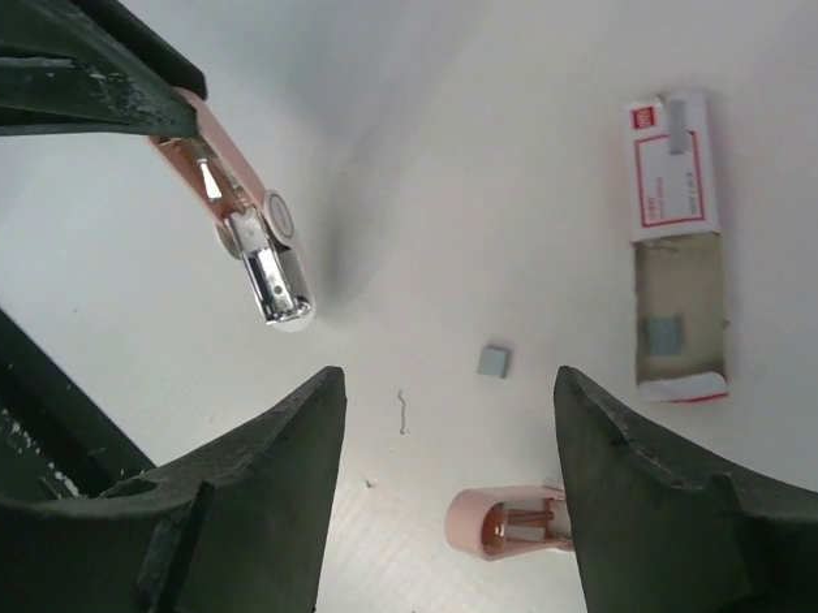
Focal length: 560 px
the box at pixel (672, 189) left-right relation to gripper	right
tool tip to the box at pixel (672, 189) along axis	115 mm
